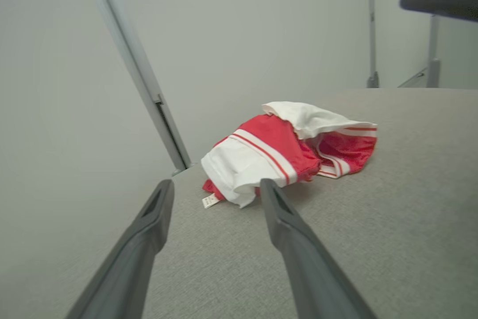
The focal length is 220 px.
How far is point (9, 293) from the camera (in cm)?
27.8
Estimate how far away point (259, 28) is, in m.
0.708
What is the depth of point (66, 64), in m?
0.547
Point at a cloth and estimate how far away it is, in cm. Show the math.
Position in the image: (300, 142)
Edge pixels: (205, 170), (363, 121)
Size in pixels = √((363 - 205)² + (170 - 121)²) = 165 px
True size ≈ 21.7 cm
Depth = focal length · true size / size in pixels = 220 · 21.7 / 165 = 28.9 cm
